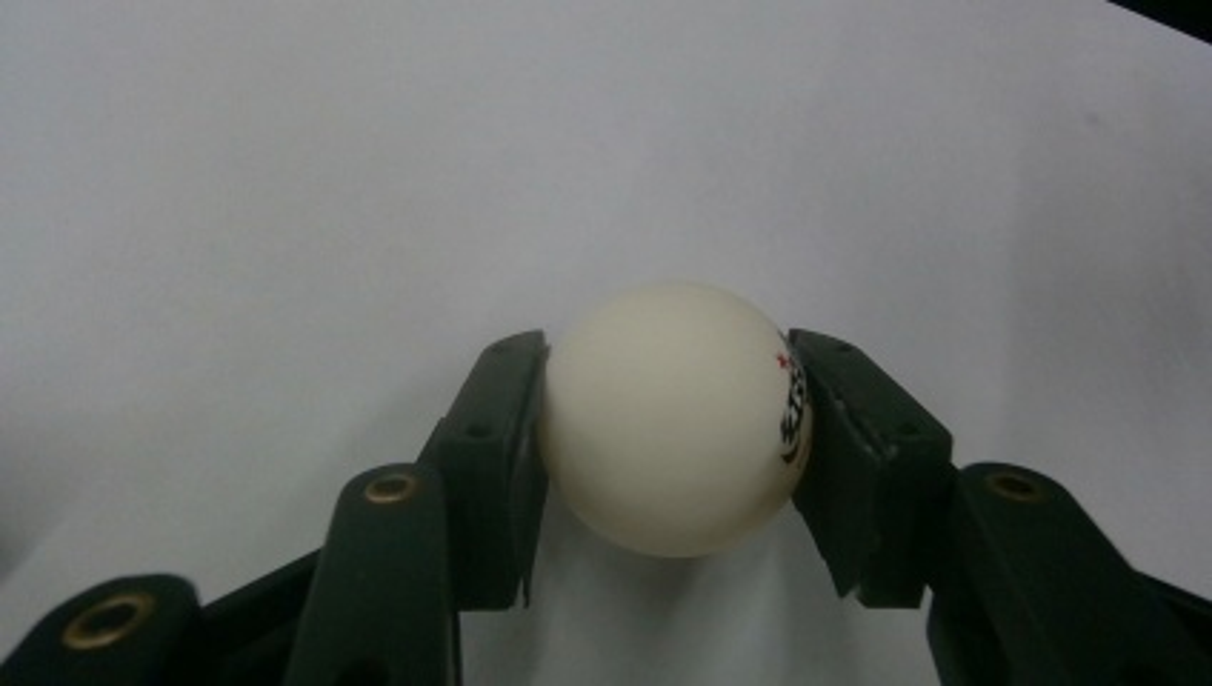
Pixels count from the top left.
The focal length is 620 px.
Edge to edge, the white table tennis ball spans 3.2 centimeters.
